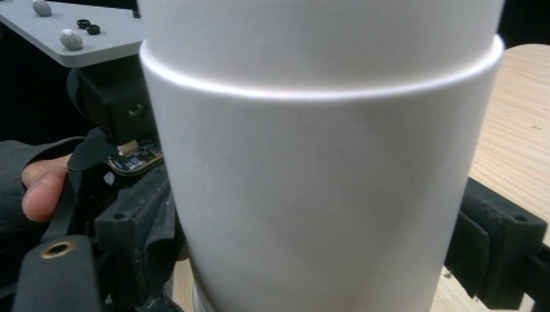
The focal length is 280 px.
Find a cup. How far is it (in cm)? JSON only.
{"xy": [318, 169], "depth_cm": 4.5}
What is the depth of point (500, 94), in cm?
38.3
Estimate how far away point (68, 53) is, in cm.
10.7
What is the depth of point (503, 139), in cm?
30.8
